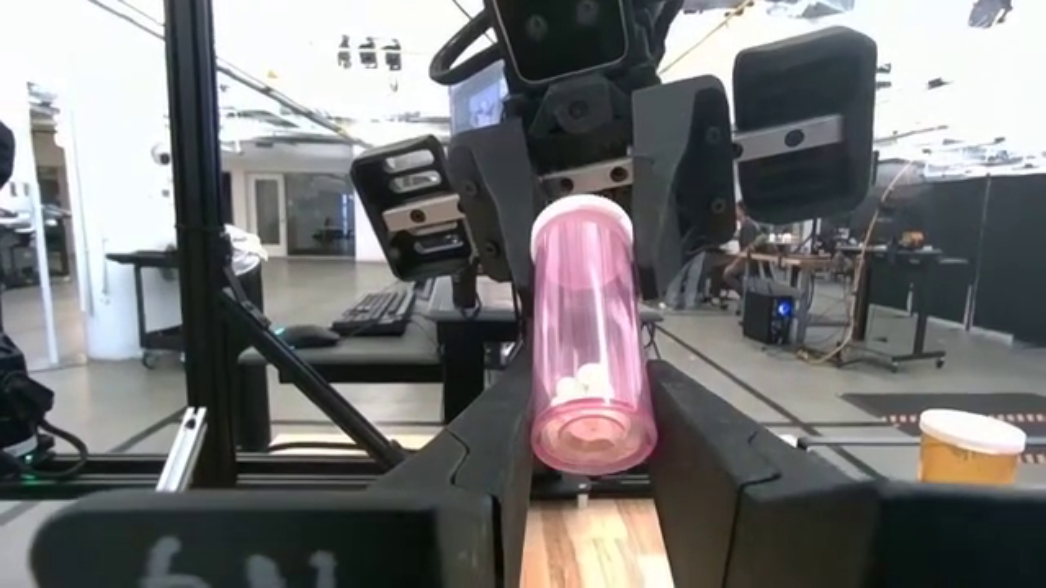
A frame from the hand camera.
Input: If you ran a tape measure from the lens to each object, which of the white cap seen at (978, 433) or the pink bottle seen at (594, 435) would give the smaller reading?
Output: the pink bottle
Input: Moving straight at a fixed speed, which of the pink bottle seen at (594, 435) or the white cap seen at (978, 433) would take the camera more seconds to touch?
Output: the white cap
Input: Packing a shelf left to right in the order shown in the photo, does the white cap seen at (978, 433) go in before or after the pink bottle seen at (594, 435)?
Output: after
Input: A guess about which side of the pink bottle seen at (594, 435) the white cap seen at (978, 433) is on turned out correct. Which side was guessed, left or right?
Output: right
